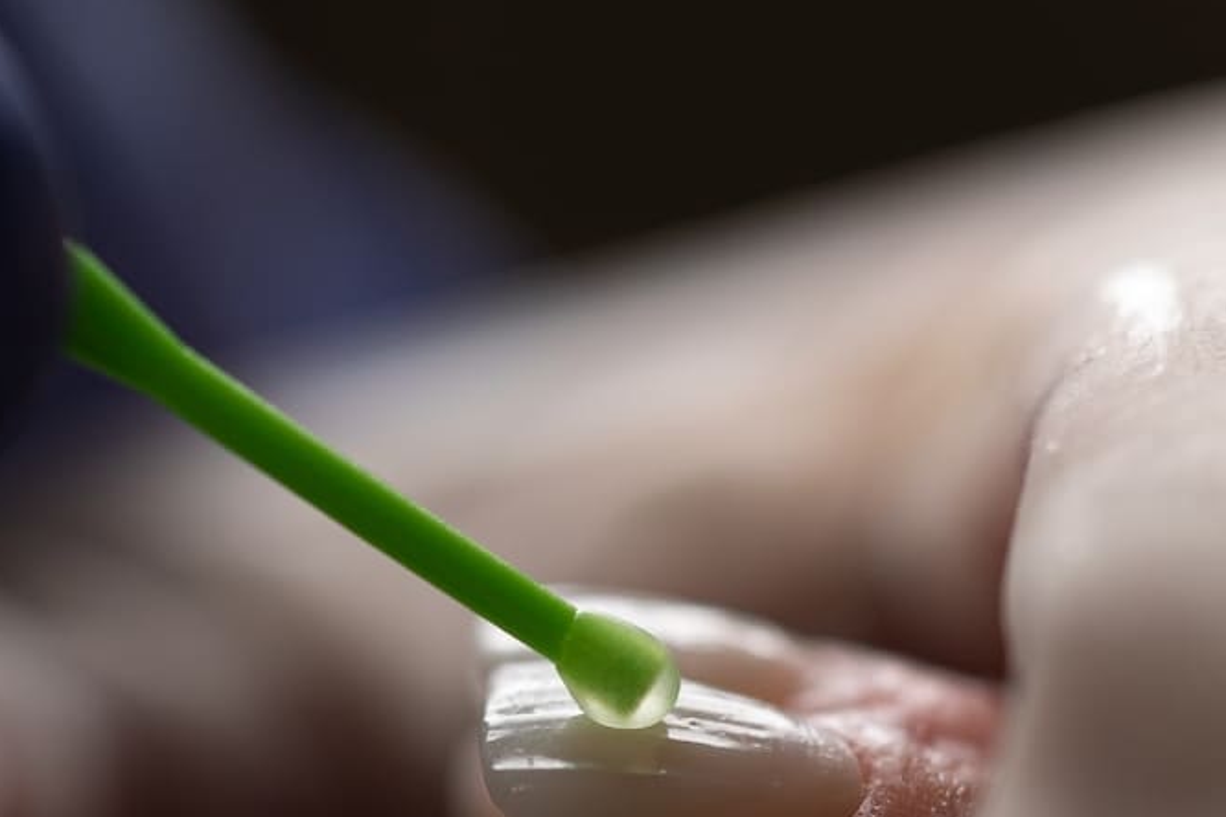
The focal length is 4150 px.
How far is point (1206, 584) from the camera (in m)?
0.11
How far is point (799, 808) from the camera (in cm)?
12.1
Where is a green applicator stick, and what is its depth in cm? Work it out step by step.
Pixel: (367, 508)
Opposite edges: (70, 297), (665, 705)
Span in the image = √((665 - 70)² + (705 - 297)²) = 721 px
Actual span ≈ 2.1 cm
Distance = focal length × actual span / span in the image = 4150 × 2.1 / 721 = 12.1 cm
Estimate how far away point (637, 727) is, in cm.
11.9
